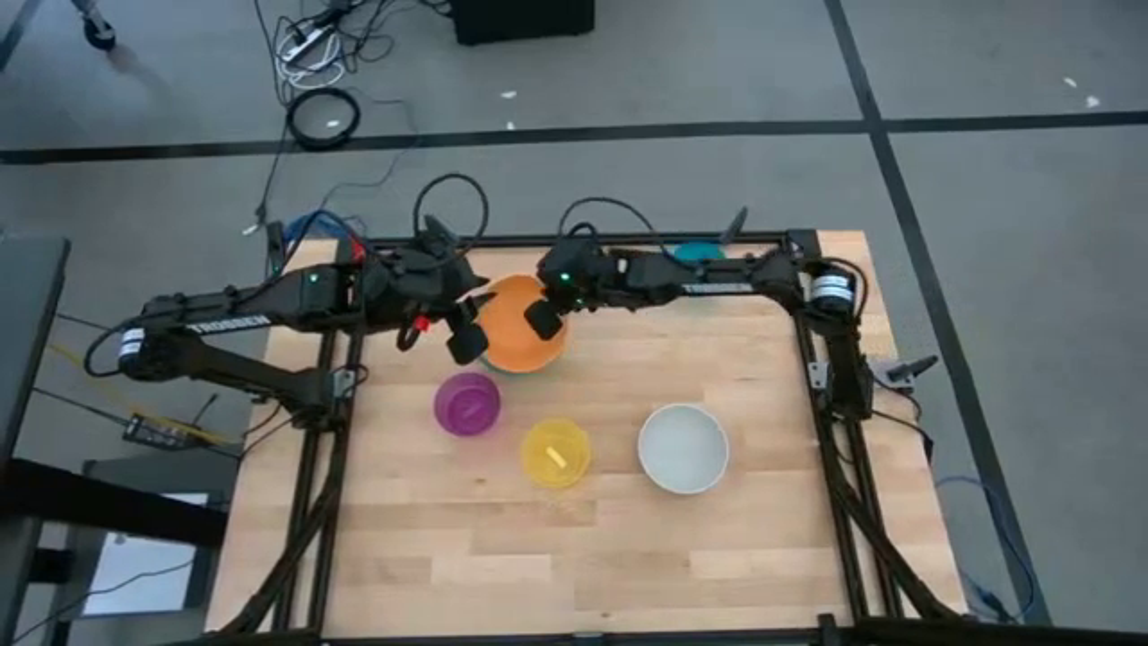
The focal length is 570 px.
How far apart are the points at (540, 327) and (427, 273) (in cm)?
28.8
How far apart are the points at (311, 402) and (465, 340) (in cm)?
31.8
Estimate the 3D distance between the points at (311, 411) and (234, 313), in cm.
30.2
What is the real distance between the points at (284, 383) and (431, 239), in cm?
33.5
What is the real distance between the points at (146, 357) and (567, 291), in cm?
55.9
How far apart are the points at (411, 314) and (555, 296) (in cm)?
28.1
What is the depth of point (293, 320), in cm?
64.6
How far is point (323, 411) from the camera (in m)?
0.915
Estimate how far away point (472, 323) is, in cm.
74.9
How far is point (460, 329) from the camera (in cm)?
74.6
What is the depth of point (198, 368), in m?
0.748
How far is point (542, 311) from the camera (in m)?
0.908
